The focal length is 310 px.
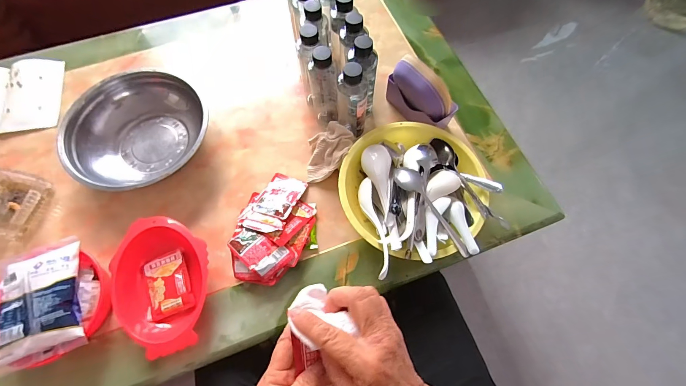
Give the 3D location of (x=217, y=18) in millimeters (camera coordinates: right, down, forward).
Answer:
(-317, -437, 785)

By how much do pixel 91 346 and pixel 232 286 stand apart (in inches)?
8.78

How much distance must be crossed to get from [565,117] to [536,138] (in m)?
0.113

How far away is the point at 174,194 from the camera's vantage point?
23.69 inches

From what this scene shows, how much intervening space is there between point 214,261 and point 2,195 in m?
0.434

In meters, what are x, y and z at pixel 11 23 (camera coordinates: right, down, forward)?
(-1.064, -0.542, 1.002)

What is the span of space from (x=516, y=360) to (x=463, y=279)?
26.9 cm

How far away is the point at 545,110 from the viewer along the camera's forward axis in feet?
3.777

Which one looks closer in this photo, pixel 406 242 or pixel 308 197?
pixel 406 242

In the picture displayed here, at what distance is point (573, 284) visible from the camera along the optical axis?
39.18 inches

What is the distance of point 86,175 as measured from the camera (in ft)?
1.845

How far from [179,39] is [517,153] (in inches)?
32.62

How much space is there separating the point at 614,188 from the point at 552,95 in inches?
16.10

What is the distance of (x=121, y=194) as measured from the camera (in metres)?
0.600

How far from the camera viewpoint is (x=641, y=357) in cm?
105.5

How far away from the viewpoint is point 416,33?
76.0 cm

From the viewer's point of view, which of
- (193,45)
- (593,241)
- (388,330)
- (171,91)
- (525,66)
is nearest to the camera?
(388,330)

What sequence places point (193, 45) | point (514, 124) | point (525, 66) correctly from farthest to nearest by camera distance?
point (525, 66) > point (514, 124) > point (193, 45)

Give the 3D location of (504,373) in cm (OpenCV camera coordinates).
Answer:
(48.8, 54.7, 94.4)

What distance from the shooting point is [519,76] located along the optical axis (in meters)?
1.387

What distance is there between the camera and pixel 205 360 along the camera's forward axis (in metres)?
0.495

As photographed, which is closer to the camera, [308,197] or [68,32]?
[308,197]

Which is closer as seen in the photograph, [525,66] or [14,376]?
[14,376]
